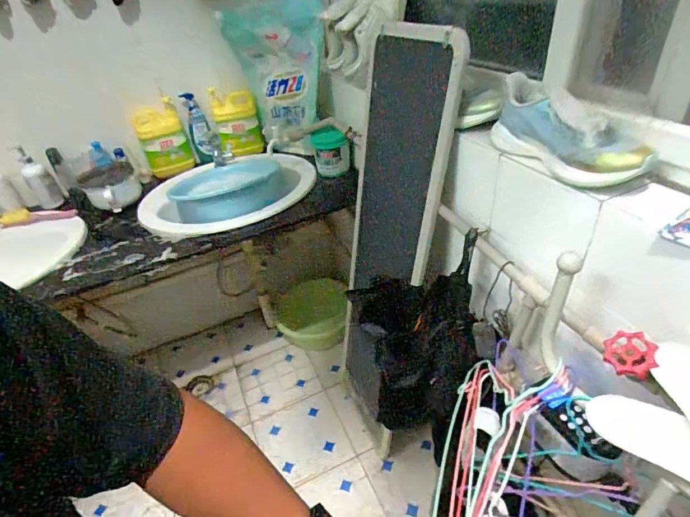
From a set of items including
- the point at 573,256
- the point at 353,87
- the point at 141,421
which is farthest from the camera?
the point at 353,87

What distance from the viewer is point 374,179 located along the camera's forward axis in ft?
3.725

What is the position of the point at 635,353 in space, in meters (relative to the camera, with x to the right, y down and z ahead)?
(0.352, 0.115, 0.490)

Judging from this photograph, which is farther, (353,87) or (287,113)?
(287,113)

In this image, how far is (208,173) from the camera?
1.344m

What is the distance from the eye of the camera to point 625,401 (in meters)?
0.488

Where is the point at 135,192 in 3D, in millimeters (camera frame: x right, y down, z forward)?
(-640, -201, 1238)

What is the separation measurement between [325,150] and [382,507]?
1088mm

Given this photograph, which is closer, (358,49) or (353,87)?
(358,49)

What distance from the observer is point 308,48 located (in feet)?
3.687

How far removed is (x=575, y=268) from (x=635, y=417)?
0.609ft

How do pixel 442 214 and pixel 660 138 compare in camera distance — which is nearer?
pixel 660 138

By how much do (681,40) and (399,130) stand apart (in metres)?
0.594

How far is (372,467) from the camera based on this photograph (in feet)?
4.244

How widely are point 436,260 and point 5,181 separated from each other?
1337mm

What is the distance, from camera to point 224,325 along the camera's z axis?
5.923 feet

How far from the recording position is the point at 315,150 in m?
1.255

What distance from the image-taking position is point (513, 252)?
2.478ft

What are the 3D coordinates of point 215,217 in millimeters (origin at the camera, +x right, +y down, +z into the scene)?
(-376, -119, 1173)

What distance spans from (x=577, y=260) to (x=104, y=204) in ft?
4.101

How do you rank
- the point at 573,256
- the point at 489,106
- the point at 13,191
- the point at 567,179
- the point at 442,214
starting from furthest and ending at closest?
the point at 13,191
the point at 442,214
the point at 489,106
the point at 567,179
the point at 573,256

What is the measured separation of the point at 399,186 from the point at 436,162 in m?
0.329

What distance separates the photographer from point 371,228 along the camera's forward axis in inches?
47.25
